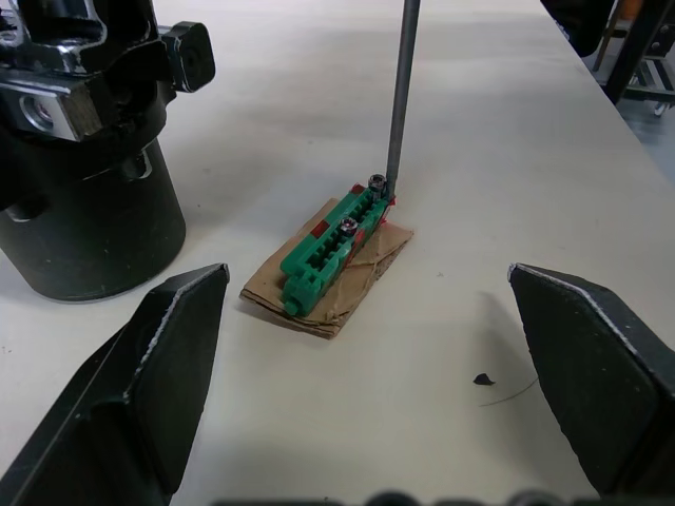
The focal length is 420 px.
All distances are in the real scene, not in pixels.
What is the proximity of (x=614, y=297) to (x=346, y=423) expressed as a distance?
0.057m

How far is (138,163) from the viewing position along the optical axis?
0.102 metres

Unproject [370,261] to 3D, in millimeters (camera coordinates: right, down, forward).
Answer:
(10, 3, 118)

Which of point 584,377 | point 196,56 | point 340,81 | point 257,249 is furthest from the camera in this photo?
point 340,81

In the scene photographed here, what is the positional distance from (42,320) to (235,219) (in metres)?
0.060

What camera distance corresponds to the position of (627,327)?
0.066m

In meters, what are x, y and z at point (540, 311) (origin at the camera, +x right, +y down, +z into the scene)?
(0.045, 0.013, 0.090)

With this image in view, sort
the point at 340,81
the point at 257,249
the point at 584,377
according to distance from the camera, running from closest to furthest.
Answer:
the point at 584,377, the point at 257,249, the point at 340,81

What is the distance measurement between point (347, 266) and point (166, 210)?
54mm

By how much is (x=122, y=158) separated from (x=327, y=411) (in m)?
0.073

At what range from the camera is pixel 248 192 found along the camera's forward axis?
0.488 ft

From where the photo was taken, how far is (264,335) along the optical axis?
10.5 cm

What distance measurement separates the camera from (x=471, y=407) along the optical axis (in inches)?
3.56

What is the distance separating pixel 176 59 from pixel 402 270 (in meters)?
0.077

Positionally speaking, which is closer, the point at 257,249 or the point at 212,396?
the point at 212,396

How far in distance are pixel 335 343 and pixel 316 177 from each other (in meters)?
0.072

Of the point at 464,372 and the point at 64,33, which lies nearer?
the point at 64,33

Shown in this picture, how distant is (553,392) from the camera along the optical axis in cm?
8.2

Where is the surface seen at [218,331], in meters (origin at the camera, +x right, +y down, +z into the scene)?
(-0.030, 0.021, 0.106)

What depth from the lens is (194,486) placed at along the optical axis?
0.258ft

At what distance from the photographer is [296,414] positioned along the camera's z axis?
90 millimetres

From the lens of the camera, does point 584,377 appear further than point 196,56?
No

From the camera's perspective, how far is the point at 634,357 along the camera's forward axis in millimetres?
61
